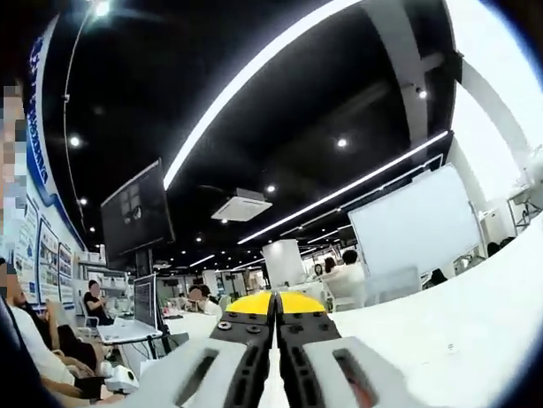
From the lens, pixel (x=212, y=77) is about 1.7 m away.
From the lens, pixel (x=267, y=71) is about 1.7 m away.
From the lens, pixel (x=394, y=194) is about 1.1 m away.
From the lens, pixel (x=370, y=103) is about 2.2 m away.
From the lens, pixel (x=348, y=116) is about 2.5 m away.
